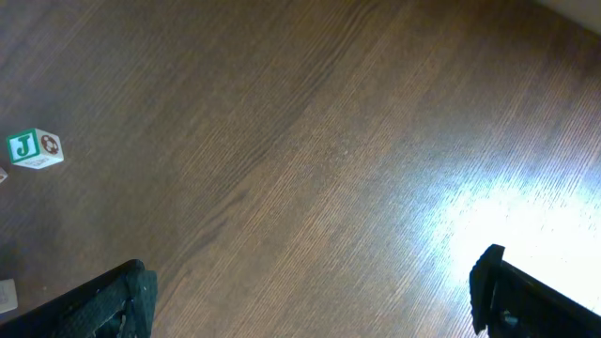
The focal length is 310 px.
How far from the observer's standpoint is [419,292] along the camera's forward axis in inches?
11.98

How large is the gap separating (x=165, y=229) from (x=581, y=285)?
0.43 m

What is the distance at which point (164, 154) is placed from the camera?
1.085ft

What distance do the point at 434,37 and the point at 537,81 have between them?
125 mm

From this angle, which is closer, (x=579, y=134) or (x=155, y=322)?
(x=155, y=322)

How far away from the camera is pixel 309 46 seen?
34.9 cm

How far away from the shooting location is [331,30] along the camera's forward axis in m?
0.35

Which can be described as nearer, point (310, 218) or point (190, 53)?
point (310, 218)

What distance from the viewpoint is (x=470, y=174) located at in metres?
0.32

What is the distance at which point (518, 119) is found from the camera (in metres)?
0.33

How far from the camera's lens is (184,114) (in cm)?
33.8

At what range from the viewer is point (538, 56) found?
13.54 inches

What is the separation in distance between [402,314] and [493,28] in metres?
0.33

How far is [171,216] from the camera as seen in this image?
320mm

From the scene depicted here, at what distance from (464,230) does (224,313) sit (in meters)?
0.26

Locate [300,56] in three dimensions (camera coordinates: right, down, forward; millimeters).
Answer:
(2, -127, 347)

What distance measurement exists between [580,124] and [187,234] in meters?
0.44

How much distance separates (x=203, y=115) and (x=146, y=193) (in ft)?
0.34

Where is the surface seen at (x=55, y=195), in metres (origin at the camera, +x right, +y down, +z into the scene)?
(-0.261, 0.029, 0.325)

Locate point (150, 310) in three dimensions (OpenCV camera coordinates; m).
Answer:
(-0.045, 0.043, 0.093)

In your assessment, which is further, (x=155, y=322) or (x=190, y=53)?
(x=190, y=53)
